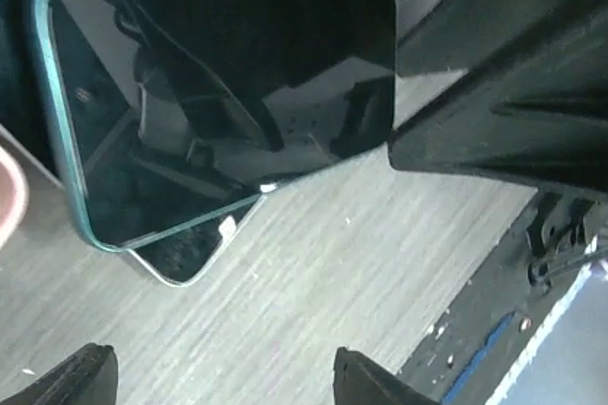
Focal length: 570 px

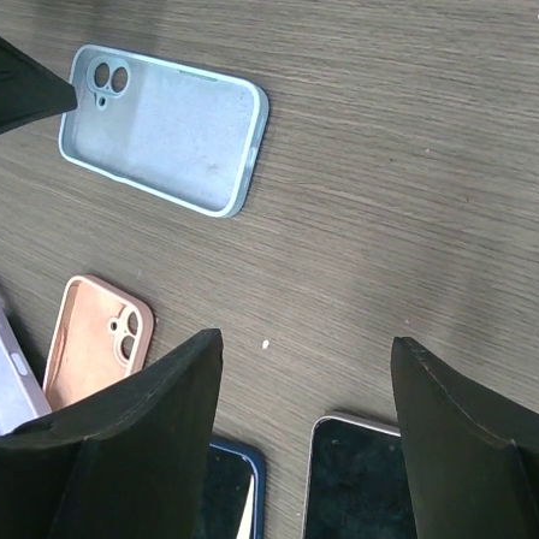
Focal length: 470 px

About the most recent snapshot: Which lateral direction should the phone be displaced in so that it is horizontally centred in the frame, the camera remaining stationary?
Left
